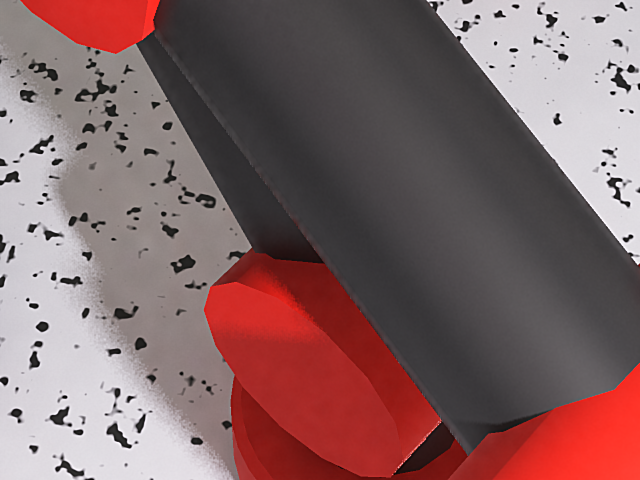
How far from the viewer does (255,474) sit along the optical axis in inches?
23.70

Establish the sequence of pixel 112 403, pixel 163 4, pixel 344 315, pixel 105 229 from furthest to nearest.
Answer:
pixel 105 229 → pixel 112 403 → pixel 344 315 → pixel 163 4

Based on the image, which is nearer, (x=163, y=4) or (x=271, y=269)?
(x=163, y=4)

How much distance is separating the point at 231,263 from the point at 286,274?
17.9cm

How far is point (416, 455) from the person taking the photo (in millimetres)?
590

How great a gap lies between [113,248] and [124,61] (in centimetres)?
10.0

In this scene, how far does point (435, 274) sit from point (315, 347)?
0.350 ft

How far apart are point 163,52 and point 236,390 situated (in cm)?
17.6

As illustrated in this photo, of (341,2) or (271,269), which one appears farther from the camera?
(271,269)

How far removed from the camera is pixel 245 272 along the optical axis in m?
0.52

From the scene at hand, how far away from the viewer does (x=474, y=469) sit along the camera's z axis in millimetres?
401

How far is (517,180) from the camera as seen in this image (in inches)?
16.39

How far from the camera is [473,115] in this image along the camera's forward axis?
0.42 m

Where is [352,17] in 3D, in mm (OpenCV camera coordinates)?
(8, -56, 426)

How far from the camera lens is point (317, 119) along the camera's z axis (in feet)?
1.39

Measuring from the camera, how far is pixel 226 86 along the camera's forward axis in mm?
438

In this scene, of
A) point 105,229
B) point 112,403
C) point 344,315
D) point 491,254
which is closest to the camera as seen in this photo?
point 491,254

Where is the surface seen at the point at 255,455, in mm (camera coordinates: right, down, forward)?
(-23, 77, 603)

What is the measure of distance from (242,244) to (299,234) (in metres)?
0.19

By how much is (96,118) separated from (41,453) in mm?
162

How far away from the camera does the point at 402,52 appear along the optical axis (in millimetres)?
425

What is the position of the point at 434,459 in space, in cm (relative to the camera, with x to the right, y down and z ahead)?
(4.1, 7.8, 60.3)
